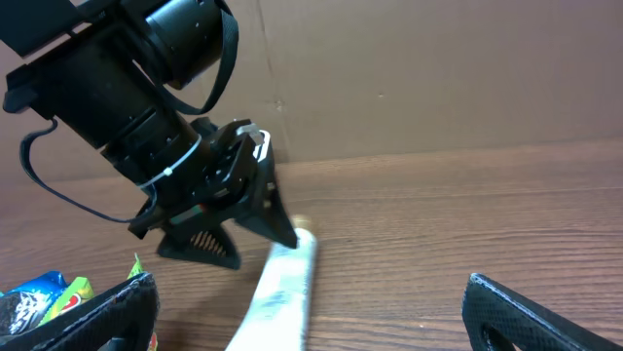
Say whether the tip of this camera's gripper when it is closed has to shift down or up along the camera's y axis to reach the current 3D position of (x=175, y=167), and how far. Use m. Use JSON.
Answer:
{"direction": "up", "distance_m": 0.039}

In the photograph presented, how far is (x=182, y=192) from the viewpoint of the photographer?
21.4 centimetres

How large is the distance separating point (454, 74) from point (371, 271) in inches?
15.03

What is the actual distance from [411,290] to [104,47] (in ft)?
1.054

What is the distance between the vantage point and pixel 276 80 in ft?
1.936

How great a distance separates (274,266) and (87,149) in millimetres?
640

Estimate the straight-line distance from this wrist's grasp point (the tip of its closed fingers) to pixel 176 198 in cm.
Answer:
15.1

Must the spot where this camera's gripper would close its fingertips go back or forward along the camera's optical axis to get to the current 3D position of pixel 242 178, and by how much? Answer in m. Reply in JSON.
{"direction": "forward", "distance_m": 0.122}

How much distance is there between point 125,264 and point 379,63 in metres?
0.502

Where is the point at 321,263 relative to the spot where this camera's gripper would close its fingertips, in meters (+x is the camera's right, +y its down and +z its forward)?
(0.015, 0.070, 0.274)

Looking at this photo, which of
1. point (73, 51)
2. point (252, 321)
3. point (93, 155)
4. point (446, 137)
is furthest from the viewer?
point (93, 155)

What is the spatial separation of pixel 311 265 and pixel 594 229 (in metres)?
0.322

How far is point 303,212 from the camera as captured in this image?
476 millimetres

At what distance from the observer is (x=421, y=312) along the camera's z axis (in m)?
0.292

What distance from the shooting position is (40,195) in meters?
0.702

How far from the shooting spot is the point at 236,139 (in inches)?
10.20

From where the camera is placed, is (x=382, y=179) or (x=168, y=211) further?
(x=382, y=179)

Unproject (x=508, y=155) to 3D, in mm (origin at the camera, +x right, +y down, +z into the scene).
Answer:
(343, -32, 538)

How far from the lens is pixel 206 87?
0.614 metres

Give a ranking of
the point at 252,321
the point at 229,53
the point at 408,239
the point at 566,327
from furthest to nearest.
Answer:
the point at 408,239
the point at 252,321
the point at 229,53
the point at 566,327

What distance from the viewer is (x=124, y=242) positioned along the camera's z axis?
47.4cm

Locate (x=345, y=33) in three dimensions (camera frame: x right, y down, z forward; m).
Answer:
(0.062, -0.240, 0.538)

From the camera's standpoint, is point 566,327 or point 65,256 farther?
point 65,256

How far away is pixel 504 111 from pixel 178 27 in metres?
0.554

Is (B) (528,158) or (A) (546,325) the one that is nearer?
(A) (546,325)

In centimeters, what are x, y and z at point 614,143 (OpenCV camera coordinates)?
(51.1, -5.1, 52.3)

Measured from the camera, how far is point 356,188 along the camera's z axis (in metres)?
0.516
